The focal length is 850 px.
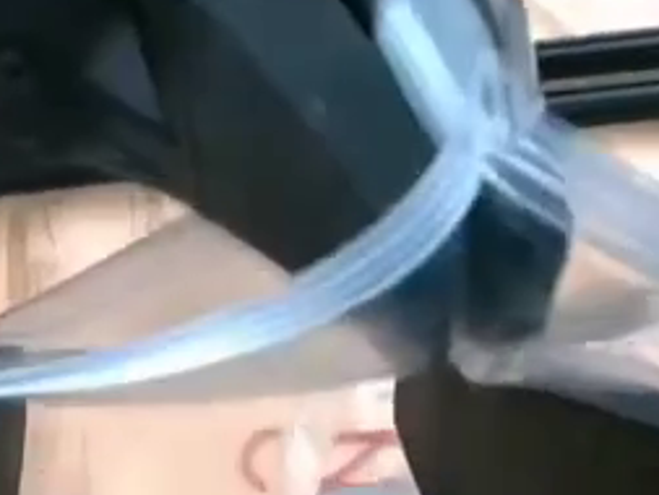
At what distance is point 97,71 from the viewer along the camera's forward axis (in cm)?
10.9

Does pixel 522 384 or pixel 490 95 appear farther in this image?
pixel 522 384

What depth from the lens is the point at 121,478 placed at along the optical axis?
1.090ft

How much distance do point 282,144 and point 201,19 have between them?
0.014m

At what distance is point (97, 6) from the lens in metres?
0.105

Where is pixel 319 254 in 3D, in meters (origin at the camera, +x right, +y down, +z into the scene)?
(-0.001, 0.001, 0.079)

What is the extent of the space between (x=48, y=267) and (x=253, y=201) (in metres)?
0.361

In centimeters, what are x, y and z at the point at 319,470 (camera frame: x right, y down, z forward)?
(-0.6, 8.9, 34.6)

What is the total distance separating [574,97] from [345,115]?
1.656 ft

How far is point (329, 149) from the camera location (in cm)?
6.8

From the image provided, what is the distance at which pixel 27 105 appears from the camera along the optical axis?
4.41 inches

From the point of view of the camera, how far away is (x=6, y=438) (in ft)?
0.294

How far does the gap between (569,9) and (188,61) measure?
0.635 metres

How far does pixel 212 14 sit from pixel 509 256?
0.032 meters

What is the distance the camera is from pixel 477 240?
0.066 m

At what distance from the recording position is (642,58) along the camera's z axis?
0.594 metres

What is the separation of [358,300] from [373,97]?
0.63 inches

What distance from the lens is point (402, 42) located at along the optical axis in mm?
69

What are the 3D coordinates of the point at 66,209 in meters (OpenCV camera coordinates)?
(-0.147, -0.021, 0.456)
